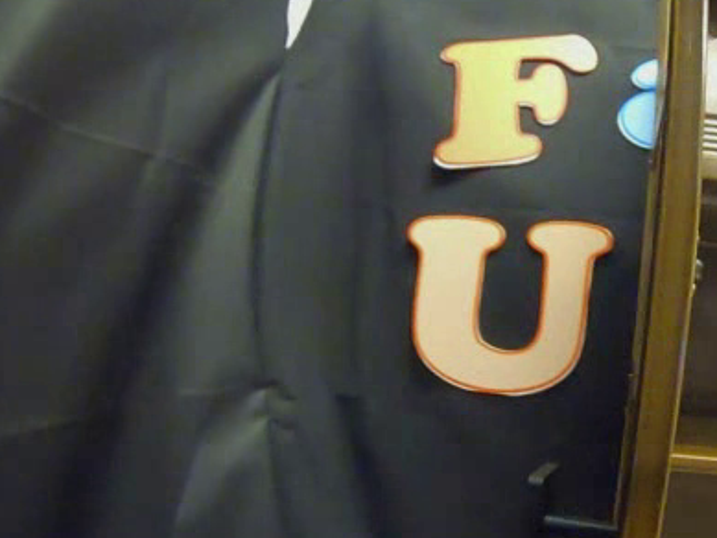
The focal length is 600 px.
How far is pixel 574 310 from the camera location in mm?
864

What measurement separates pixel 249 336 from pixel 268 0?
737 millimetres

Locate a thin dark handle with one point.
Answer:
(539, 537)

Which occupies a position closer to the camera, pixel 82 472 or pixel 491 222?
pixel 82 472

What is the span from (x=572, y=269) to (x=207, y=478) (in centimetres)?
67.9

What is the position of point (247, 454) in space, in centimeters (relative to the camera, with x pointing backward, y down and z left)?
(-91.1, 32.6, 19.4)

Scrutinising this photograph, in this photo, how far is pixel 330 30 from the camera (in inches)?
46.54

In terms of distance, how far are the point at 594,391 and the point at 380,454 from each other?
399mm

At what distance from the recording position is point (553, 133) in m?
0.938

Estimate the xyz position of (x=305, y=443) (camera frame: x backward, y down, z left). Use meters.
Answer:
(-0.990, 0.335, 0.104)

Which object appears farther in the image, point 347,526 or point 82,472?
point 347,526

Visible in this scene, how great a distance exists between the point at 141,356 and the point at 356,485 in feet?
1.599

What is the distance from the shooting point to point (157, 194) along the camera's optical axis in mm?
808

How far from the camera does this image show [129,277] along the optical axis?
0.757 m

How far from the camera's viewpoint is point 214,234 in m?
0.941

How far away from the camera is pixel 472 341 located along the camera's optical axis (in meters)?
0.930

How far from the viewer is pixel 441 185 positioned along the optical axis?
1.008 m

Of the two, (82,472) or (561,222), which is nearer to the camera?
(82,472)
